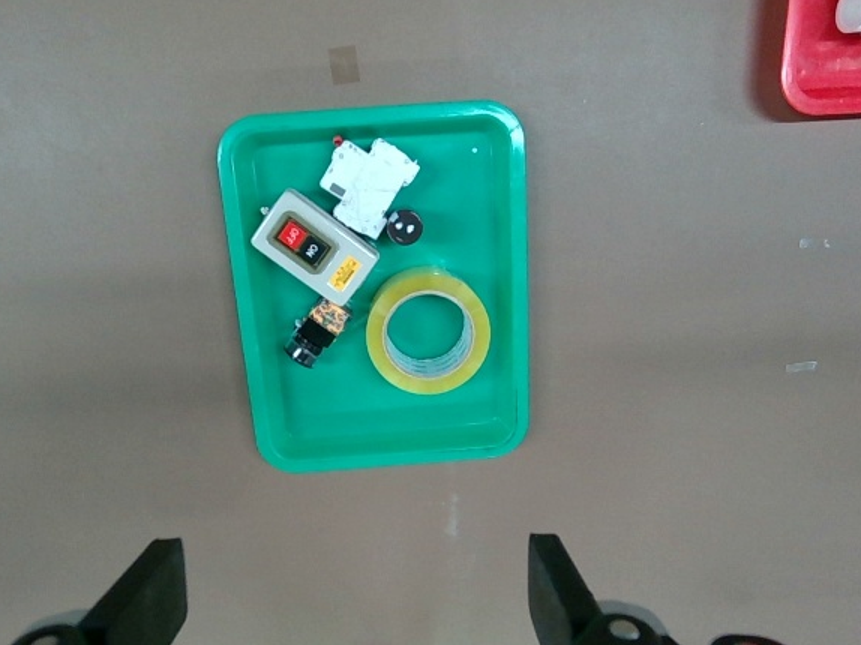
Query: Will the fingertips go beyond the tape if the gripper is pushed forward 24 inches?
Result: Yes.
Query: Which side of the jaws is the tape on in the picture, left or right?
Result: Right.
Query: Can you tell me which way the gripper should slide sideways to line up with the green tray near (326, 417)?
Result: Left.
Query: Does forward motion of 7 inches put the gripper's fingertips on the far side of the point level with the green tray near (326, 417)?
Result: No.
